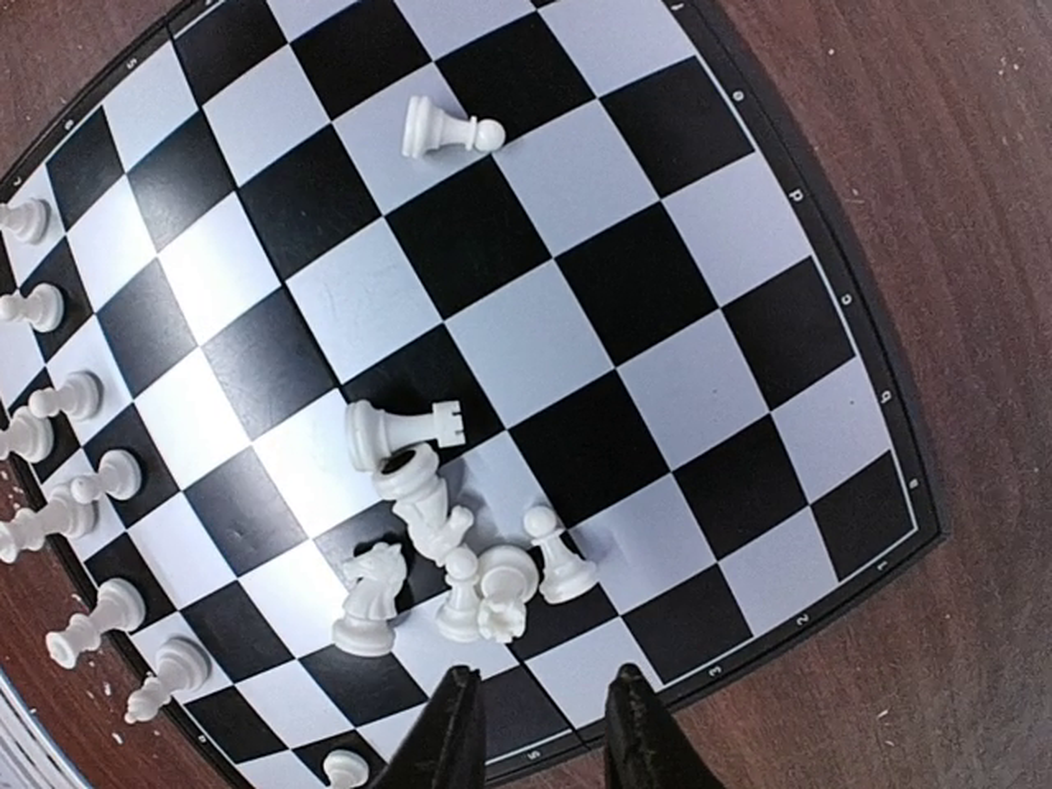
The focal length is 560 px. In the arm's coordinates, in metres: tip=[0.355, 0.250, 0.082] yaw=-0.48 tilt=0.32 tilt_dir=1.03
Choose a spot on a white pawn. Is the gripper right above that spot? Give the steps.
White pawn: pixel (433, 130)
Going straight down, the gripper lands at: (539, 587)
Gap right in the image ≈ -0.023 m
Gap up in the image ≈ 0.113 m
Image right, in the arm's axes = (cos(yaw), sin(yaw)) = (cos(-0.48), sin(-0.48)) = (0.887, -0.462)
Image up, in the arm's axes = (-sin(yaw), cos(yaw)) = (0.462, 0.887)
Move = gap right · image right + gap up · image up = -0.023 · (0.887, -0.462) + 0.113 · (0.462, 0.887) = (0.032, 0.111) m
New position = tip + move = (0.355, 0.250) + (0.032, 0.111) = (0.387, 0.361) m
Distance to move = √(0.032² + 0.111²) = 0.116 m
Lined up (within 0.02 m)? 0.116 ≥ 0.02, so no
